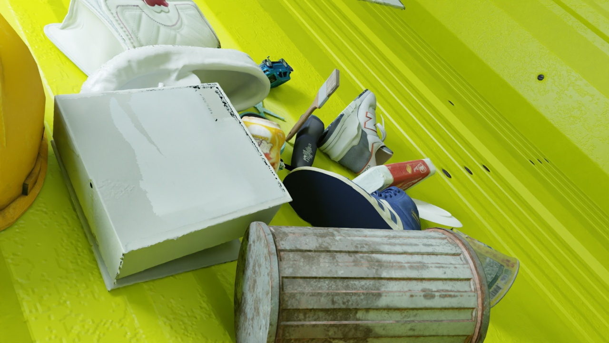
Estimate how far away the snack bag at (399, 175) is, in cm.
75.6
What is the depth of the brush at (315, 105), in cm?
66.8
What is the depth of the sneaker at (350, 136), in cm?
81.9
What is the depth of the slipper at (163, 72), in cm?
52.4
